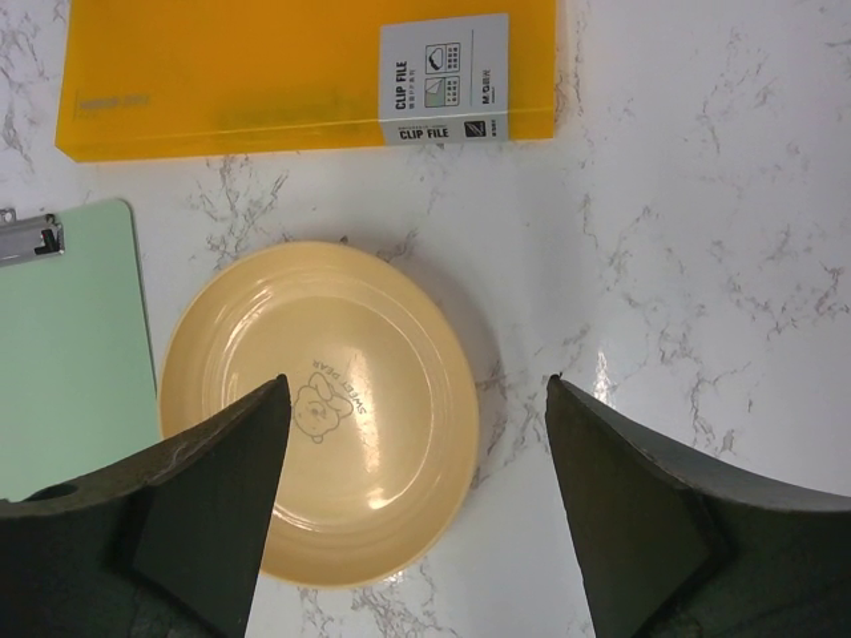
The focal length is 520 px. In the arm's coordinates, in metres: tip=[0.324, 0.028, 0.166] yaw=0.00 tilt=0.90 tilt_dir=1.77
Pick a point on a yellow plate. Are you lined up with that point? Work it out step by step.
Yellow plate: pixel (326, 412)
Going straight down, the gripper lands at: (485, 357)
Offset right in the picture ≈ -0.095 m
Offset up in the picture ≈ -0.034 m
Picture right, in the arm's axes = (cos(yaw), sin(yaw)) = (cos(0.00), sin(0.00)) = (1.000, 0.000)
Picture up, in the arm's axes = (-sin(yaw), cos(yaw)) = (0.000, 1.000)
Move = offset right · picture right + offset up · picture up = -0.095 · (1.000, 0.000) + (-0.034) · (0.000, 1.000) = (-0.095, -0.034) m
Goal = tip + move = (0.324, 0.028) + (-0.095, -0.034) = (0.229, -0.006) m
Length of the move = √((-0.095)² + (-0.034)²) = 0.101 m
Lined up (within 0.02 m)? 0.101 ≥ 0.02, so no
